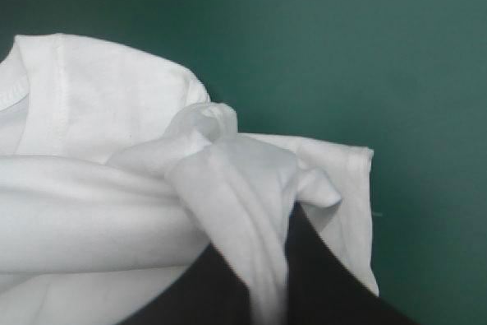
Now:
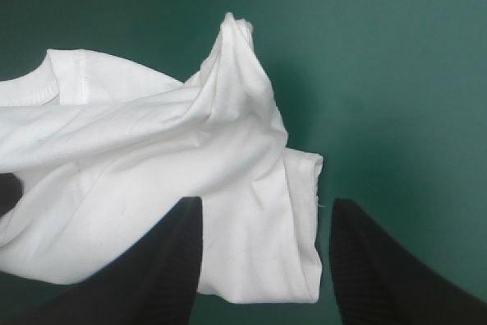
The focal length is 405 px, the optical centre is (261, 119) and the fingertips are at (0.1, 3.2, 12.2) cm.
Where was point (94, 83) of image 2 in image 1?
[76, 74]
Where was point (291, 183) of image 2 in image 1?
[339, 183]
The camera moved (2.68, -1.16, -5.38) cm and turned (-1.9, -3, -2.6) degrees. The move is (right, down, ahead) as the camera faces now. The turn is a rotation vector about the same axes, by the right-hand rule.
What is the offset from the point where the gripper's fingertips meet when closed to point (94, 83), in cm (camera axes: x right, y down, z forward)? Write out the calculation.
Same point in image 1: (76, 74)
Lens distortion: small
Corrected for the turn = (76, 74) rotated by (1.9, 3, 2.6) degrees = (103, 54)
Parallax in y = 54 − 83 = -29 px
Pixels from centre = 54 − 119 = -65 px
Depth = (focal length × move down − pixels from centre × move ahead) / parallax = (405 × (-1.16) − (-65) × (-5.38)) / (-29) = (-469.8 − 349.7) / (-29) = -819.5 / (-29) = 28.3 cm
Right of the camera = (x − centre x) × depth / focal length = (94 − 261) × 28.3 / 405 = -11.7 cm
Down from the camera = (y − centre y) × depth / focal length = (83 − 119) × 28.3 / 405 = -2.5 cm
From the fingertips = (right, down, depth) − fingertips = (-11.7, -2.5, 28.3) − (0.1, 3.2, 12.2) = (-11.8, -5.7, 16.1) cm
Between the fingers? no
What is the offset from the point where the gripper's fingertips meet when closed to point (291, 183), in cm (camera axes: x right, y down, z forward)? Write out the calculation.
Same point in image 1: (339, 183)
Lens distortion: small
Corrected for the turn = (339, 183) rotated by (1.9, 3, 2.6) degrees = (358, 174)
Parallax in x = 358 − 291 = 67 px
Pixels from centre = 358 − 261 = 97 px
Depth = (focal length × move right − pixels from centre × move ahead) / parallax = (405 × 2.68 − 97 × (-5.38)) / 67 = (1085.4 − (-521.86)) / 67 = 1607.26 / 67 = 24.0 cm
Right of the camera = (x − centre x) × depth / focal length = (291 − 261) × 24.0 / 405 = 1.8 cm
Down from the camera = (y − centre y) × depth / focal length = (183 − 119) × 24.0 / 405 = 3.8 cm
From the fingertips = (right, down, depth) − fingertips = (1.8, 3.8, 24.0) − (0.1, 3.2, 12.2) = (1.7, 0.6, 11.8) cm
Between the fingers? no
